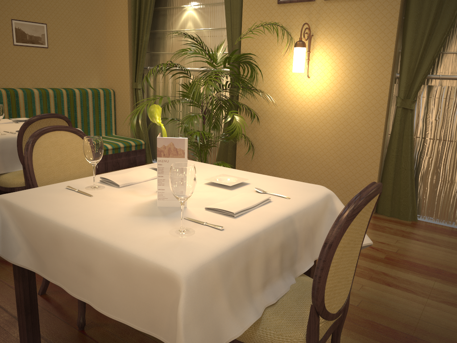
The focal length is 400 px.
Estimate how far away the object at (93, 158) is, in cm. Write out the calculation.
Edge pixels: (93, 136), (93, 189)
True size ≈ 23.7 cm
Size in the image = 189 - 136 = 53 px
Depth = focal length × true size / size in the image = 400 × 23.7 / 53 = 178.9 cm
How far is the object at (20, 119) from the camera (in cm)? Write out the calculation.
Edge pixels: (10, 120), (29, 118)
True size ≈ 18.5 cm
Size in the image = √((29 - 10)² + (120 - 118)²) = 19 px
Depth = focal length × true size / size in the image = 400 × 18.5 / 19 = 389.5 cm
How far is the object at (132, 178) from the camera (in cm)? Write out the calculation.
Edge pixels: (100, 181), (156, 169)
True size ≈ 27.8 cm
Size in the image = √((156 - 100)² + (181 - 169)²) = 57 px
Depth = focal length × true size / size in the image = 400 × 27.8 / 57 = 195.1 cm
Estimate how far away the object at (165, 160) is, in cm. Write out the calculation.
Edge pixels: (172, 137), (172, 206)
True size ≈ 27.1 cm
Size in the image = 206 - 137 = 69 px
Depth = focal length × true size / size in the image = 400 × 27.1 / 69 = 157.1 cm
